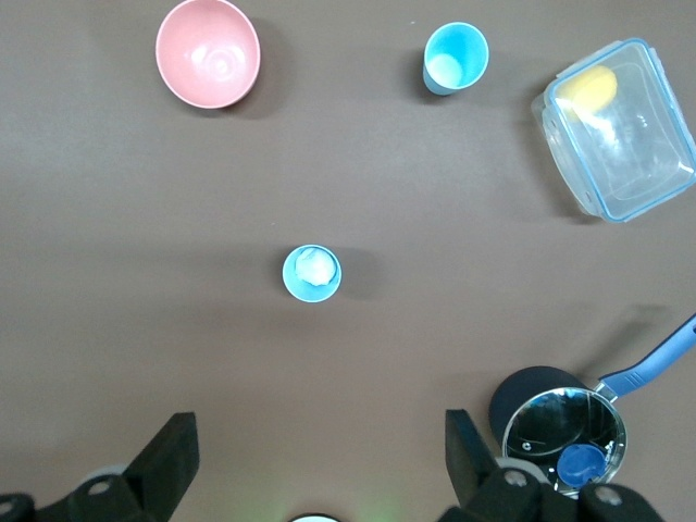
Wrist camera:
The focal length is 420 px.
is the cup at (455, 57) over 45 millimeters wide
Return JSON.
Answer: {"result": true}
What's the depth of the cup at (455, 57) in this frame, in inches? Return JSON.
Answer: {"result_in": 22.4}
